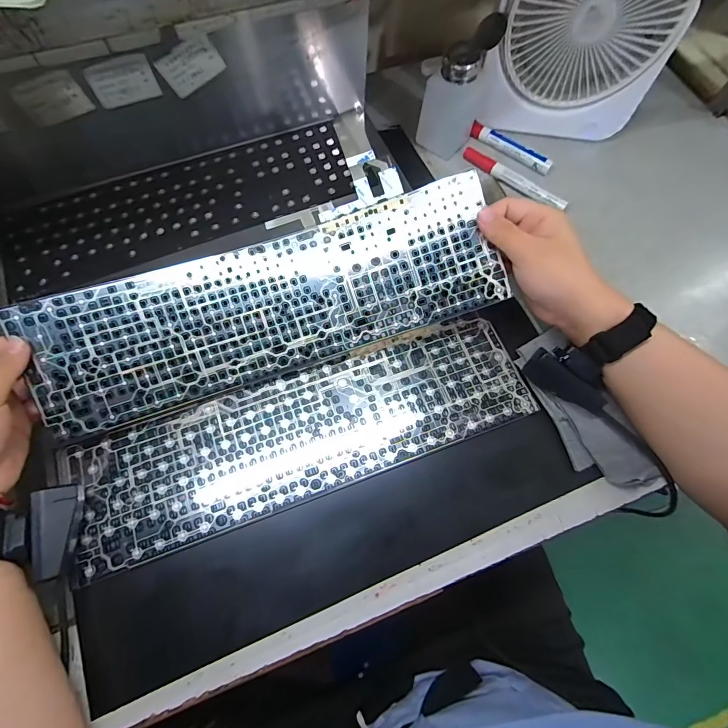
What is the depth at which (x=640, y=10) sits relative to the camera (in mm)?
388

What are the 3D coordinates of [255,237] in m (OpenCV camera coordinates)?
(-0.125, -0.145, 0.433)

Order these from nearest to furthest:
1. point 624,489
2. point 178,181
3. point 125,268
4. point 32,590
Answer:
point 32,590 → point 624,489 → point 125,268 → point 178,181

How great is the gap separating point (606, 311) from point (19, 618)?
50.4 centimetres

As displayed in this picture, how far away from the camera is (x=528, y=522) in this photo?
0.329 meters

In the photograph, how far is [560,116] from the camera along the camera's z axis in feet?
1.578

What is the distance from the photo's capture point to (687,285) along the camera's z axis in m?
0.463

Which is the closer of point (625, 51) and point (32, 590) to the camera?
point (32, 590)

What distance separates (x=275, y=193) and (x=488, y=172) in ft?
0.866

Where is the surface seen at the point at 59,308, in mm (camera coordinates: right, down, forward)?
(-259, -47, 313)

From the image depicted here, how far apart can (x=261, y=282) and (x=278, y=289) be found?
0.054ft

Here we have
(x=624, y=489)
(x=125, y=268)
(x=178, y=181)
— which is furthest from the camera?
(x=178, y=181)

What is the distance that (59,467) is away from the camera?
1.089ft

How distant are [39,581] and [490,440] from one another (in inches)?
15.06

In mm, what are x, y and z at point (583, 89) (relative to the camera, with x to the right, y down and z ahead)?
(255, -319, 453)

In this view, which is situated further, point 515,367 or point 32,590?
point 515,367

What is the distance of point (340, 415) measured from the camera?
355 mm

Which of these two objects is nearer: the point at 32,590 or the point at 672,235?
the point at 32,590

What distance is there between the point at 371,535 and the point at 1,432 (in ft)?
0.998

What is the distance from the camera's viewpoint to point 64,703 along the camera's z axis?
25.4 cm

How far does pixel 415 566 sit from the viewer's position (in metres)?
0.313

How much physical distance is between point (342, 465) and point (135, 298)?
23.7 cm

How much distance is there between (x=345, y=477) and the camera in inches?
13.12
